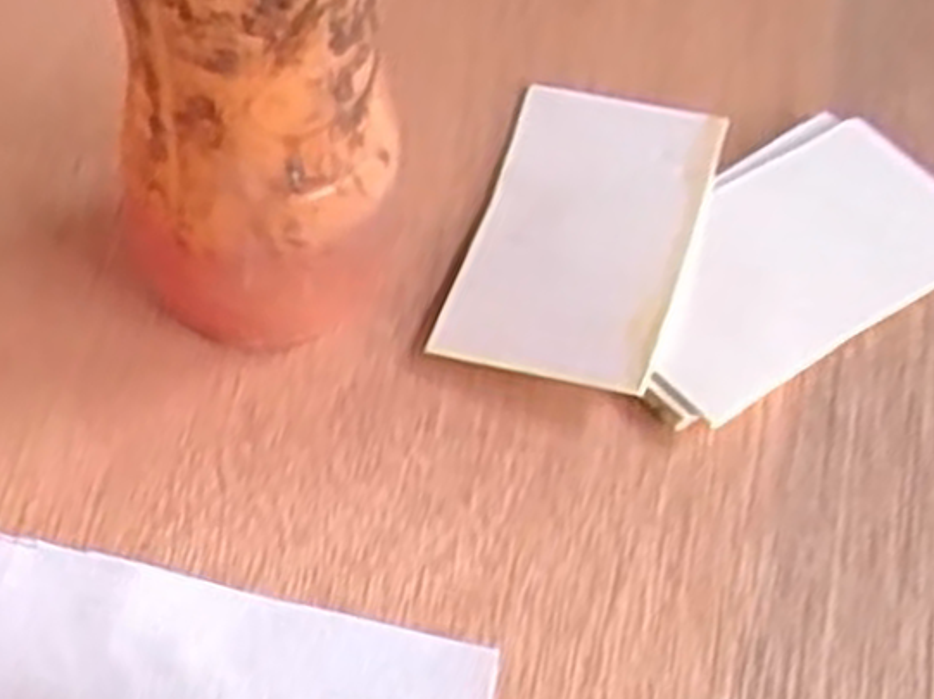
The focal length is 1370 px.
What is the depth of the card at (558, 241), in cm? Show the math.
Edge pixels: (624, 98), (532, 377)
Real size: about 7.1 cm
Size in pixels = sqrt((624 - 532)^2 + (377 - 98)^2) = 294 px
Distance from the camera = focal length * real size / size in pixels = 1370 * 7.1 / 294 = 33.1 cm
